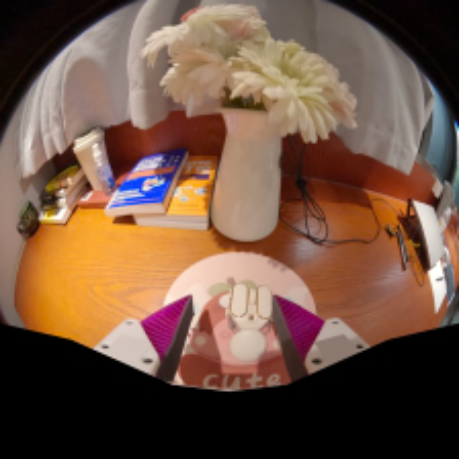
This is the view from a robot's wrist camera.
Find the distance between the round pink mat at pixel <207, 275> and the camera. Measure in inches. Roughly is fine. Around 11 inches.
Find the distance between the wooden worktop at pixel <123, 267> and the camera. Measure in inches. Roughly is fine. Around 11 inches.
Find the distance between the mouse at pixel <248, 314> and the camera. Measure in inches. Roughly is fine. Around 8 inches.
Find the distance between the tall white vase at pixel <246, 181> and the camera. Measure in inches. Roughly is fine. Around 10 inches.
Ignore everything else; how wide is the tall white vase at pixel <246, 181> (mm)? Around 96 millimeters.
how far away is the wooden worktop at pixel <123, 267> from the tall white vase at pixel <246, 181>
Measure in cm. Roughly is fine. Around 25 centimeters.
